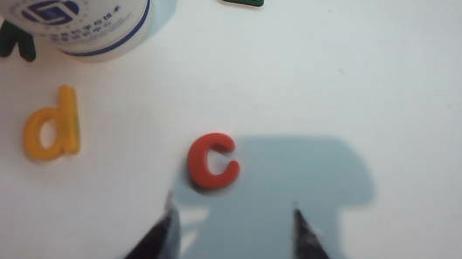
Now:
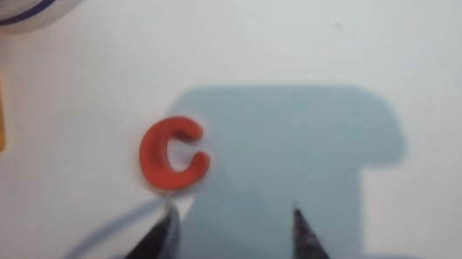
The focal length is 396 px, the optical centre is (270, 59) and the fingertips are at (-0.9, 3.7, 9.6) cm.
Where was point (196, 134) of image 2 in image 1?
[230, 148]
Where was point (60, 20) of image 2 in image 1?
[128, 54]
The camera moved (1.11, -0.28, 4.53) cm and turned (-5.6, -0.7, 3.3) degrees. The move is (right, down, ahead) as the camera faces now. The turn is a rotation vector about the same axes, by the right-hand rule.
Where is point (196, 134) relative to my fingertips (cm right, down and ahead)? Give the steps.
In image 1: (230, 148)
Lens distortion: small
With the camera's turn undone = (230, 148) rotated by (5.6, 0.7, -3.3) degrees = (240, 110)
Shift in x = 240 − 196 = 44 px
Pixels from centre = 240 − 270 = -30 px
Depth = (focal length × move right − pixels from centre × move ahead) / shift = (396 × 1.11 − (-30) × 4.53) / 44 = (439.56 − (-135.9)) / 44 = 575.46 / 44 = 13.1 cm
Right of the camera = (x − centre x) × depth / focal length = (196 − 270) × 13.1 / 396 = -2.4 cm
Down from the camera = (y − centre y) × depth / focal length = (134 − 59) × 13.1 / 396 = 2.5 cm
From the fingertips = (right, down, depth) − fingertips = (-2.4, 2.5, 13.1) − (-0.9, 3.7, 9.6) = (-1.5, -1.2, 3.5) cm
Between the fingers? no
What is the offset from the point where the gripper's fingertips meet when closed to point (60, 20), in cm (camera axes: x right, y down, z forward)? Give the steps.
In image 1: (128, 54)
Lens distortion: small
With the camera's turn undone = (128, 54) rotated by (5.6, 0.7, -3.3) degrees = (132, 23)
Shift in x = 132 − 60 = 72 px
Pixels from centre = 132 − 270 = -138 px
Depth = (focal length × move right − pixels from centre × move ahead) / shift = (396 × 1.11 − (-138) × 4.53) / 72 = (439.56 − (-625.14)) / 72 = 1064.7 / 72 = 14.8 cm
Right of the camera = (x − centre x) × depth / focal length = (60 − 270) × 14.8 / 396 = -7.8 cm
Down from the camera = (y − centre y) × depth / focal length = (20 − 59) × 14.8 / 396 = -1.5 cm
From the fingertips = (right, down, depth) − fingertips = (-7.8, -1.5, 14.8) − (-0.9, 3.7, 9.6) = (-6.9, -5.2, 5.2) cm
Between the fingers? no
